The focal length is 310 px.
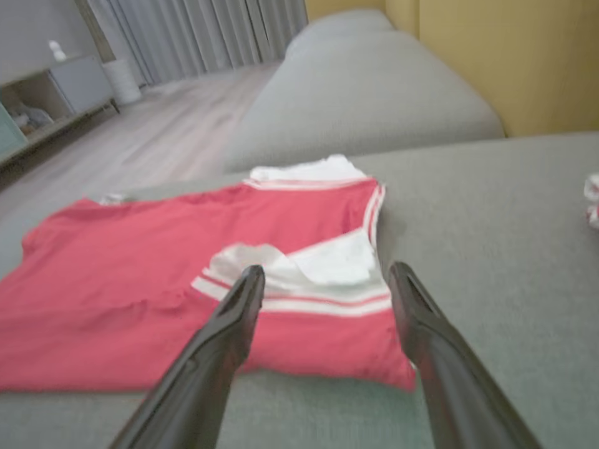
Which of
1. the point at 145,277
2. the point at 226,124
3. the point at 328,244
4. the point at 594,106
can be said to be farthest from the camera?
the point at 226,124

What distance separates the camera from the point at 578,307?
6.96 inches

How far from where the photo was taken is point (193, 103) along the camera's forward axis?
8.416 ft

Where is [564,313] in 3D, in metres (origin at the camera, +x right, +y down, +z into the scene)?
(0.168, 0.056, 0.175)

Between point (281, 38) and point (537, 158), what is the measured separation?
3571 millimetres

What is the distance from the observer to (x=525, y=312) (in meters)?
0.182

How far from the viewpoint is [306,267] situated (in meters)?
0.227

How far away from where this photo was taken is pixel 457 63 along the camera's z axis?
83.4 centimetres

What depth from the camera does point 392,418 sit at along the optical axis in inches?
6.15

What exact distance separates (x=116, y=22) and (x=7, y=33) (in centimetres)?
134.7

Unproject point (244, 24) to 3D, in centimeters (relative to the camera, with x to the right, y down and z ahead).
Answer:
(-54.9, -203.0, 330.8)

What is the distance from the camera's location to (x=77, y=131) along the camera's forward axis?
2643mm

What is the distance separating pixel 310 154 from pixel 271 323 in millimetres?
431

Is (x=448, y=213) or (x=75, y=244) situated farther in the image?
(x=75, y=244)

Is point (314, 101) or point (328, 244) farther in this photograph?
point (314, 101)

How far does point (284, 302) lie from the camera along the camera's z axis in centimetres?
20.6

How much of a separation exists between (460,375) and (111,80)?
356.3 centimetres

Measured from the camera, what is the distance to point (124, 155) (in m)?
1.900

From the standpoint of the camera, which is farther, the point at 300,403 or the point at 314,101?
the point at 314,101

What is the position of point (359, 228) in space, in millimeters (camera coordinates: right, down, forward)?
(49, 4, 252)

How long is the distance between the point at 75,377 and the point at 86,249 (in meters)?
0.179

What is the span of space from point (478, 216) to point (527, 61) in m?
0.412

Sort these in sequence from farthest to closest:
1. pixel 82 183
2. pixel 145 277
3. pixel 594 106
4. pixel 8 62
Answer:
1. pixel 8 62
2. pixel 82 183
3. pixel 594 106
4. pixel 145 277
